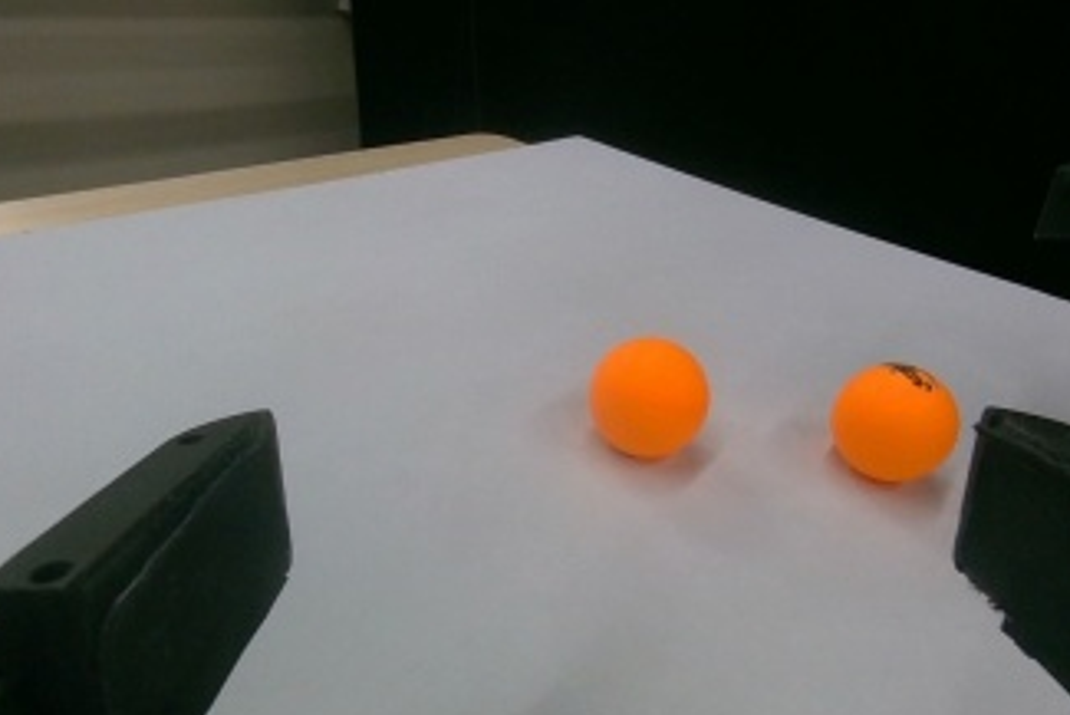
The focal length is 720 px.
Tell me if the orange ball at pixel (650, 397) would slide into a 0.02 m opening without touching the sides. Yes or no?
No
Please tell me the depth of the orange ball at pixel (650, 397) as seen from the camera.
Approximately 0.225 m
